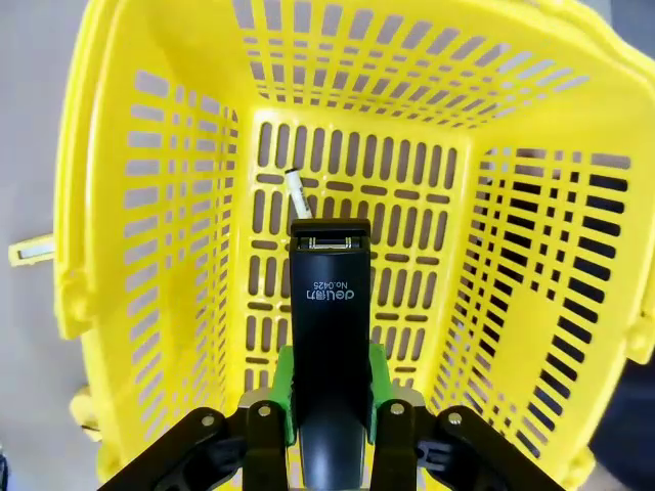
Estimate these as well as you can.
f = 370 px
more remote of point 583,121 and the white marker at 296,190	white marker at 296,190
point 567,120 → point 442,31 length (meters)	0.100
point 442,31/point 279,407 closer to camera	point 279,407
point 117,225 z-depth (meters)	0.127
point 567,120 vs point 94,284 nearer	point 94,284
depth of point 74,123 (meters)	0.097
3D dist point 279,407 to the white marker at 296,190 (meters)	0.200
